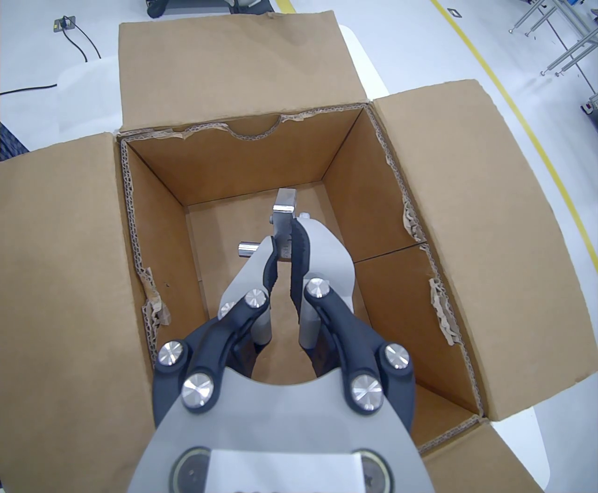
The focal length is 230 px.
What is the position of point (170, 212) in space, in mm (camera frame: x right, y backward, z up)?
(-132, -243, 29)

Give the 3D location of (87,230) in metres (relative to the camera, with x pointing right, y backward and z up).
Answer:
(-0.144, -0.152, 0.006)

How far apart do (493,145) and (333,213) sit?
0.675 ft

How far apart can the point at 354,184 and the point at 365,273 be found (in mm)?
127

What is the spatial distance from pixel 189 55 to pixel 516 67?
9.102 ft

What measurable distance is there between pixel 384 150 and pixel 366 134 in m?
0.033

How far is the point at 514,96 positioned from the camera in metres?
1.544

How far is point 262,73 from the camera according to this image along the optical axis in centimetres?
20.6

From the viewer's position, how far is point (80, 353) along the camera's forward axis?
13.6cm

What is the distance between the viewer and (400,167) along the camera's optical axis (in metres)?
0.203

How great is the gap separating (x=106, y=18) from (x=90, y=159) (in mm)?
1700

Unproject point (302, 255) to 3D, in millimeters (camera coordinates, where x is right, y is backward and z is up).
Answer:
(5, -109, -8)

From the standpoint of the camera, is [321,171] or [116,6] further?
[116,6]

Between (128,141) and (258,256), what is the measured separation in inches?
6.30

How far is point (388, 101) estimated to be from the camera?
212 mm

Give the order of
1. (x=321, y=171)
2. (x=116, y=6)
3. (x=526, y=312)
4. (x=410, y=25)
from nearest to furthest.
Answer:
(x=526, y=312) < (x=321, y=171) < (x=116, y=6) < (x=410, y=25)

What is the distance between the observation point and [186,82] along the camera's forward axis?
19.3 cm

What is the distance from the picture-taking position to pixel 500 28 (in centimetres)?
174.5

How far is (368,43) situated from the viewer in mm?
1399

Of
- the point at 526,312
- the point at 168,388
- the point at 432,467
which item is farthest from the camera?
the point at 526,312

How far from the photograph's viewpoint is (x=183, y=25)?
0.661 ft

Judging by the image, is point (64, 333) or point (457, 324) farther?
point (457, 324)

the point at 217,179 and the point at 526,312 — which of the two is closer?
the point at 526,312
